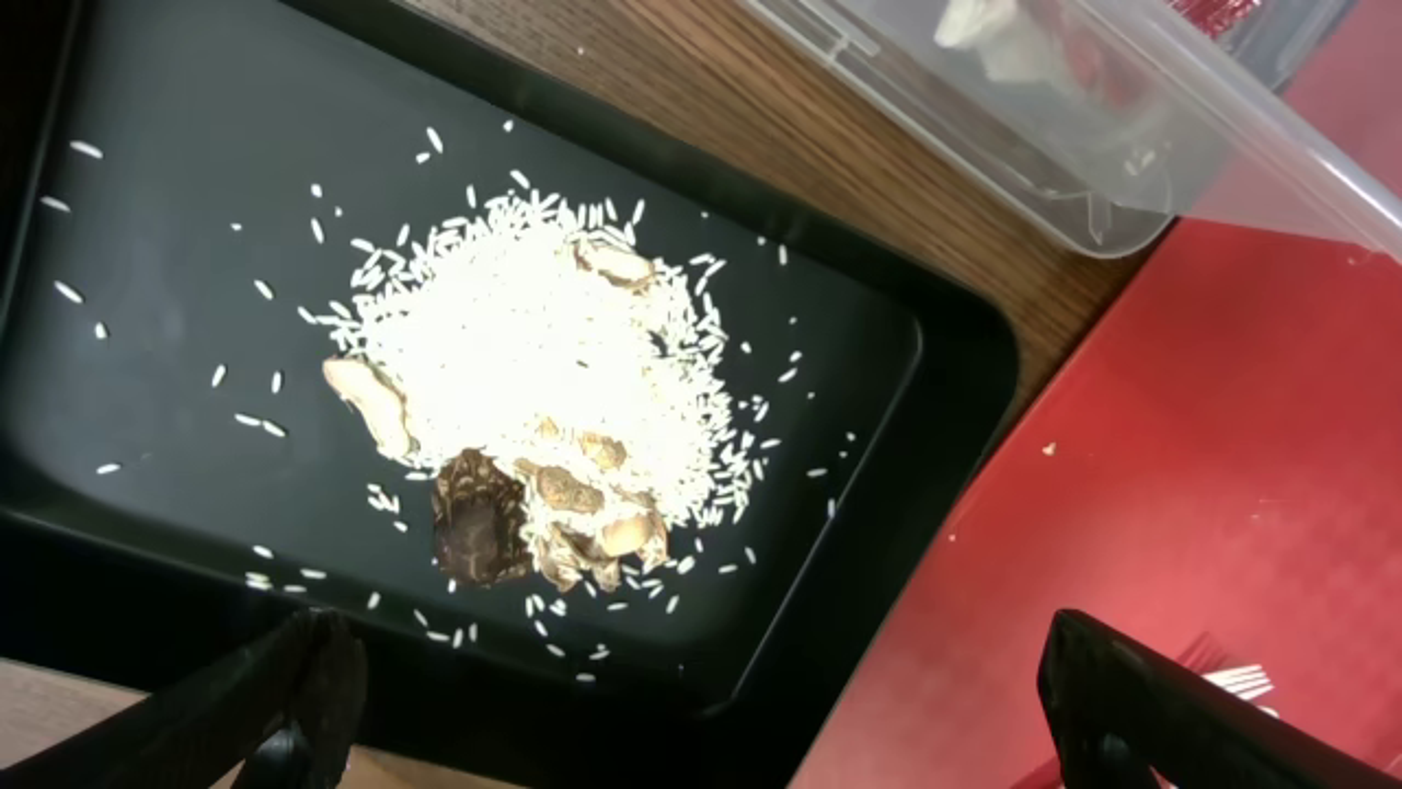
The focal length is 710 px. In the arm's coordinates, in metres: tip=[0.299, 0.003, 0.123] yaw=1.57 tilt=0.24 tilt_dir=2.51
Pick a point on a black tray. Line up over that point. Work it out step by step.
Black tray: at (242, 108)
Where the gripper would land: (639, 401)
Offset right in the picture ≈ -0.103 m
Offset up in the picture ≈ 0.081 m
Picture right, in the arm's axes = (cos(yaw), sin(yaw)) = (cos(1.57), sin(1.57)) = (0.001, 1.000)
Picture up, in the arm's axes = (-sin(yaw), cos(yaw)) = (-1.000, 0.001)
Move = offset right × picture right + offset up × picture up = -0.103 × (0.001, 1.000) + 0.081 × (-1.000, 0.001) = (-0.081, -0.103) m
Target = tip + move = (0.299, 0.003) + (-0.081, -0.103) = (0.218, -0.100) m
Distance to move = √((-0.081)² + (-0.103)²) = 0.131 m
Lined up before moving (within 0.02 m)? 0.131 ≥ 0.02, so no
